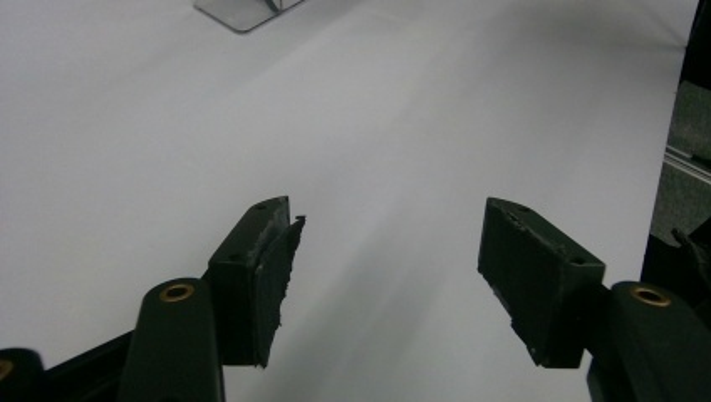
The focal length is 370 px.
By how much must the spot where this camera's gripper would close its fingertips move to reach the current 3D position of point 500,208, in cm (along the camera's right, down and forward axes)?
(2.7, -0.6, -2.2)

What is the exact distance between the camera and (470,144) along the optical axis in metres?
0.240

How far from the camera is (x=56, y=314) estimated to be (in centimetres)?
16.0

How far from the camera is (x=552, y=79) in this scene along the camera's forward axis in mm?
286

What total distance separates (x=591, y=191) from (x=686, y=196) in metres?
1.290

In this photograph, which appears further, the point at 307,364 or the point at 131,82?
the point at 131,82

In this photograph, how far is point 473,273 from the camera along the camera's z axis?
192 mm

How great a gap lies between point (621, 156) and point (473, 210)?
0.125m

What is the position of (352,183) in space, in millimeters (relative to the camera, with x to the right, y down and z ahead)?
(-2, -10, 213)

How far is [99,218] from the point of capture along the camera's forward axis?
0.609 ft

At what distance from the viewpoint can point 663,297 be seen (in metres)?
0.064

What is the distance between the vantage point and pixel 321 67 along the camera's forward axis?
0.263 m

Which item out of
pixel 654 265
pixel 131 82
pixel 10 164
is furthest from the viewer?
pixel 654 265

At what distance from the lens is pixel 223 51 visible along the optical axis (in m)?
0.262

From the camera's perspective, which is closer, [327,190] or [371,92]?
[327,190]

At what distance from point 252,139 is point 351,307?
11.8cm

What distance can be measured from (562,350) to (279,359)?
4.82 inches

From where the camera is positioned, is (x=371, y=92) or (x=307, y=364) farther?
(x=371, y=92)

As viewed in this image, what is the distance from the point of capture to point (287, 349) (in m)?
0.163

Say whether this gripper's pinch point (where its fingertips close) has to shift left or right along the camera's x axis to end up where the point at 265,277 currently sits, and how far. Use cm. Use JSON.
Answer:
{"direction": "left", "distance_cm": 2.8}

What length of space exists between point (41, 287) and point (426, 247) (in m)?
0.186

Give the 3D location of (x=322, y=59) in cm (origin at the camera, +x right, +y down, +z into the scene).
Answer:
(-2.4, -10.5, 26.8)

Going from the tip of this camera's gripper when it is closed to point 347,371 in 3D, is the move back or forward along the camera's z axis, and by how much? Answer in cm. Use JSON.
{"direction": "forward", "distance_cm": 4.7}

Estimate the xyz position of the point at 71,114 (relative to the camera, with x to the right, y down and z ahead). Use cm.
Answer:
(-17.2, -5.2, 21.8)

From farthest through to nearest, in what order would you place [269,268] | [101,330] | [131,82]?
[131,82]
[101,330]
[269,268]

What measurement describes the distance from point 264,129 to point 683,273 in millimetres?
364

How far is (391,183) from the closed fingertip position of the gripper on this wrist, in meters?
0.106
